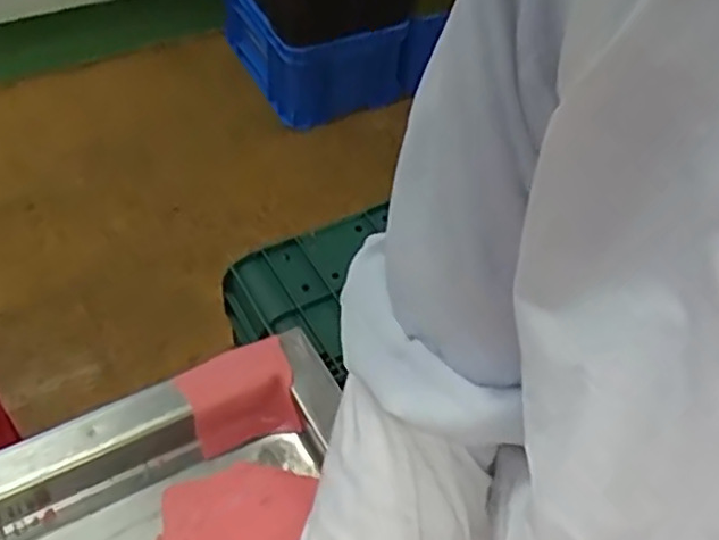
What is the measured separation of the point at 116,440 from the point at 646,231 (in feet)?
1.466

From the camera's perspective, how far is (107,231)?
5.358ft

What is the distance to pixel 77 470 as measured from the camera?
0.547 m

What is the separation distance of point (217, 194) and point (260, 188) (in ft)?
0.413

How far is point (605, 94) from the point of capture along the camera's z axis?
0.659 ft

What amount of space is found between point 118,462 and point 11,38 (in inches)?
72.48

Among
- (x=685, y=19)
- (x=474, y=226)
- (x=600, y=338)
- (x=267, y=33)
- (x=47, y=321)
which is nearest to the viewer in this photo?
(x=685, y=19)

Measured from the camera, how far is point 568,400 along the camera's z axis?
24.9 cm

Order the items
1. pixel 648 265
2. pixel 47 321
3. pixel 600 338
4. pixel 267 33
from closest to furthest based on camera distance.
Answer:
pixel 648 265 < pixel 600 338 < pixel 47 321 < pixel 267 33

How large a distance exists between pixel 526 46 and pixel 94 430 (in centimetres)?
43.5

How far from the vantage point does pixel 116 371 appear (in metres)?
1.517

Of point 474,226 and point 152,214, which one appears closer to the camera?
point 474,226

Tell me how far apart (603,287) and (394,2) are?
1783mm

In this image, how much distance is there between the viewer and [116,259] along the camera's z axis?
5.439 ft

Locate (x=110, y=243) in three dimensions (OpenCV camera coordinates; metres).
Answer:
(-0.548, -0.058, 1.640)

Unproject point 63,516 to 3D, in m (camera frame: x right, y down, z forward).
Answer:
(-0.214, 0.178, 0.537)

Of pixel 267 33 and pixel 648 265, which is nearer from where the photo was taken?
pixel 648 265

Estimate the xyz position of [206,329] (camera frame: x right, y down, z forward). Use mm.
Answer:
(-340, 131, 1647)

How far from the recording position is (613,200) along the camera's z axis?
0.213m

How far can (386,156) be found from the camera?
206.5cm

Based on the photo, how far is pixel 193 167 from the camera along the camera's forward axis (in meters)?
1.770

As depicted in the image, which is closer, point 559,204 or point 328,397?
point 559,204

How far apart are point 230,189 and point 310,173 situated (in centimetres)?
25.8
